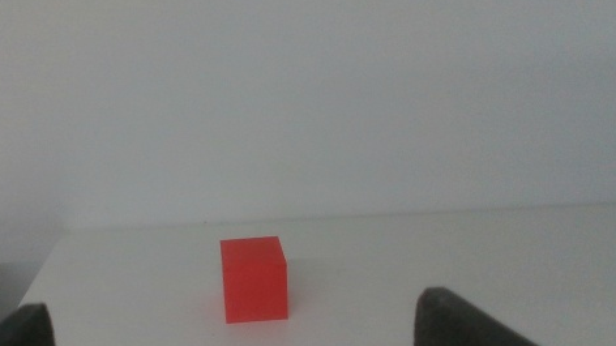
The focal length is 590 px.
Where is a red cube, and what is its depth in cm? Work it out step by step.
Position in the image: (253, 260)
Opposite edges: (252, 237), (258, 319)
Size in the image = √((258 - 252)² + (319 - 237)²) = 82 px
Actual size ≈ 6.9 cm
Distance = focal length × actual size / size in the image = 590 × 6.9 / 82 = 49.6 cm
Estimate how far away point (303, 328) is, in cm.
46.4
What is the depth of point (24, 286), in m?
0.696
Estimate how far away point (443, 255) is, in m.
0.556
